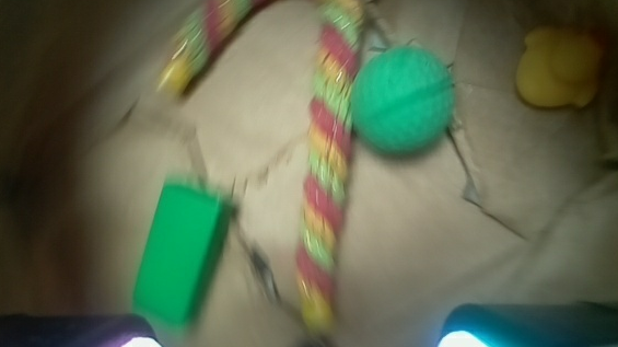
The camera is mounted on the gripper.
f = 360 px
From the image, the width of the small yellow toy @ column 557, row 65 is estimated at 30 millimeters.
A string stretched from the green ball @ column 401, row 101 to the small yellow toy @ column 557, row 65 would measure 68 millimeters.
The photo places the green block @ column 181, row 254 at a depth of 165 millimeters.
